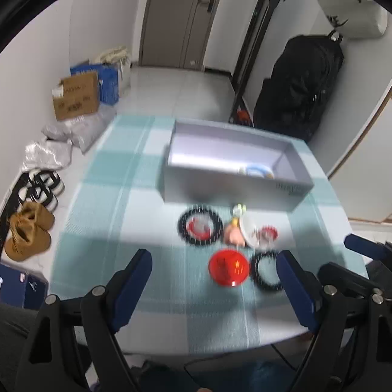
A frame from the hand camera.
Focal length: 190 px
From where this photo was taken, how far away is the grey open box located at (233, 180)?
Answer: 197 millimetres
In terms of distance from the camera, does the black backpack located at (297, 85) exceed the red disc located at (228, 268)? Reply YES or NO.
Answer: YES
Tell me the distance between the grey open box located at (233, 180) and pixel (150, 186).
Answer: 111 millimetres
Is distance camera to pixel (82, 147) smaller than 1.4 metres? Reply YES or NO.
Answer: YES
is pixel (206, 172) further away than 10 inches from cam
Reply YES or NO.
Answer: NO
